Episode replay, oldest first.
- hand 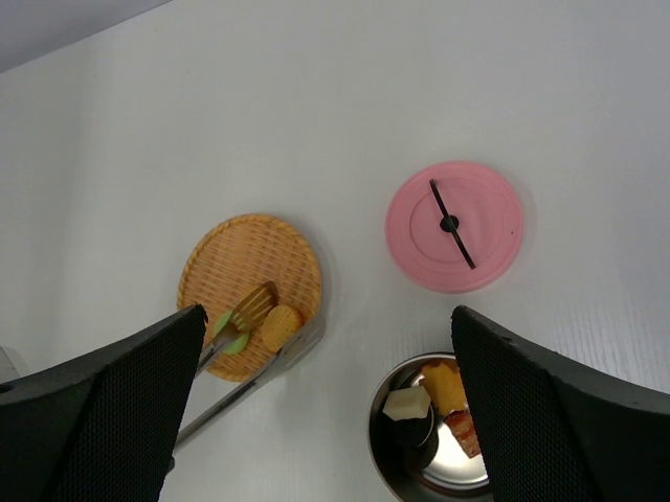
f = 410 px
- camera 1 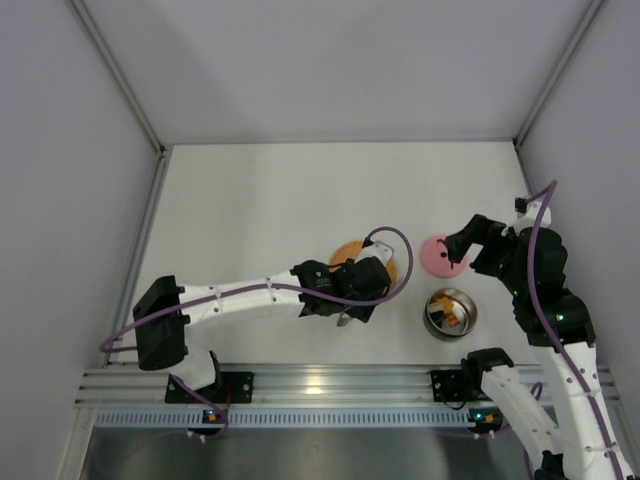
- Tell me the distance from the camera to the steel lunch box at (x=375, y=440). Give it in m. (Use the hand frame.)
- I'd say 0.328 metres.
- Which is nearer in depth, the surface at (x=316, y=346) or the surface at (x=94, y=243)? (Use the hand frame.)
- The surface at (x=316, y=346) is closer.
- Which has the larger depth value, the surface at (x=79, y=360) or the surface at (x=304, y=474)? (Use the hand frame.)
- The surface at (x=304, y=474) is the more distant one.
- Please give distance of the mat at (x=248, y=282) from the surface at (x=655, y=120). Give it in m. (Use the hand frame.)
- Just about 0.407 metres.
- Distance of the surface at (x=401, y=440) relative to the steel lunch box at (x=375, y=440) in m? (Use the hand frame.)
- Around 0.022 metres.
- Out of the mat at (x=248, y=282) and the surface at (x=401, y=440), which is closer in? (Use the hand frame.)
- the surface at (x=401, y=440)
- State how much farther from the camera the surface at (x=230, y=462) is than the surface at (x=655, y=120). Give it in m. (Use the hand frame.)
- About 0.083 metres.
